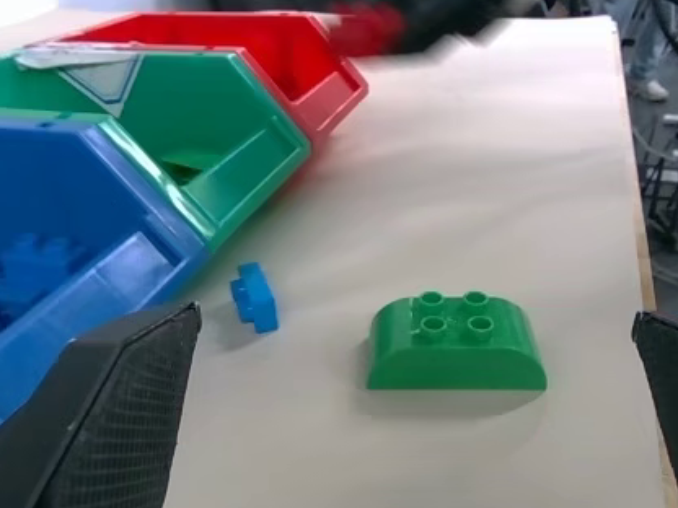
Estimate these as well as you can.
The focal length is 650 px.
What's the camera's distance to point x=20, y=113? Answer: 26.8 cm
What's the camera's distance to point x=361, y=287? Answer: 28.5 cm
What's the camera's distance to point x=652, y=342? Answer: 9.5 cm
